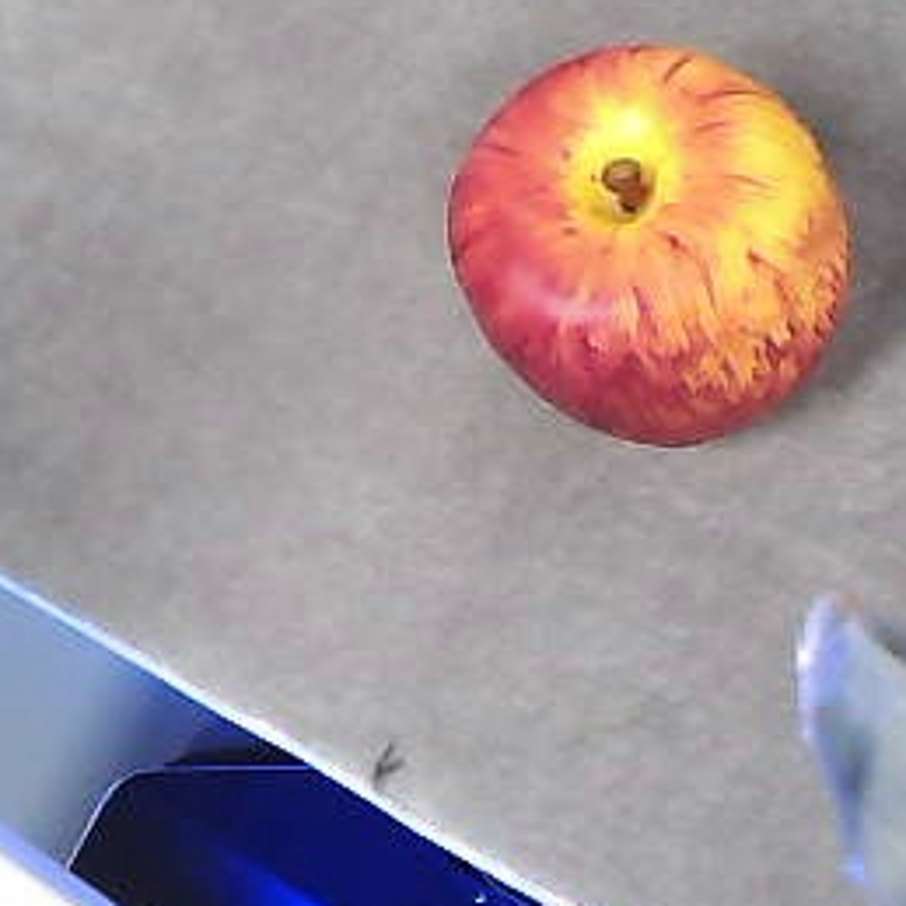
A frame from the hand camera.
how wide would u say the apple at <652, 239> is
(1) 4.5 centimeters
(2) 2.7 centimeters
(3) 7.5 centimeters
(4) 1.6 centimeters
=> (3)
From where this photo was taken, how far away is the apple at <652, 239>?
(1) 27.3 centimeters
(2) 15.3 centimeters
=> (1)
